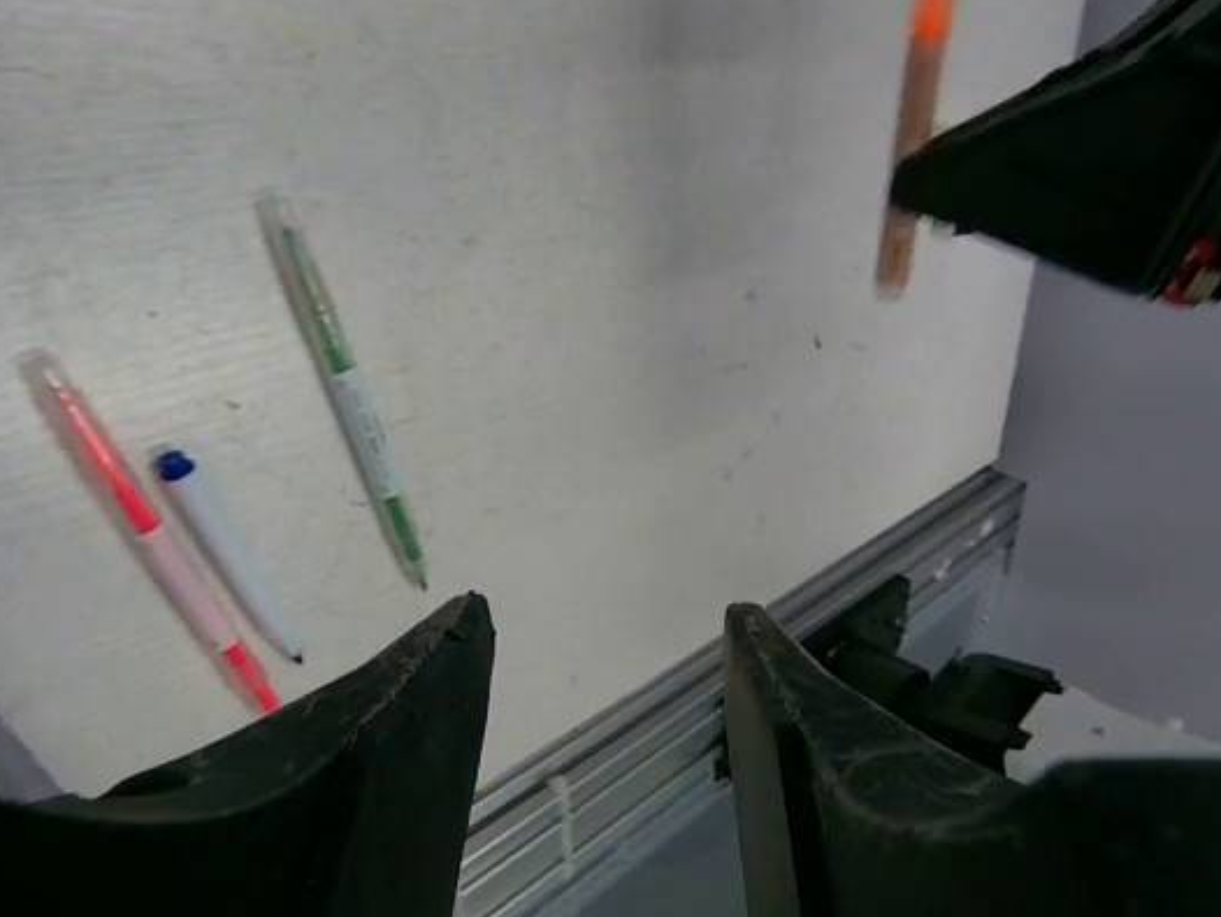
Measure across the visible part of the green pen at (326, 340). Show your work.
Real span ≈ 14.2 cm
Edge pixels: (267, 196), (426, 582)
Span in the image = √((426 - 267)² + (582 - 196)²) = 417 px
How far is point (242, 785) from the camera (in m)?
0.074
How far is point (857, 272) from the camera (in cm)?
49.0
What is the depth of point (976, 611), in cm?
81.0
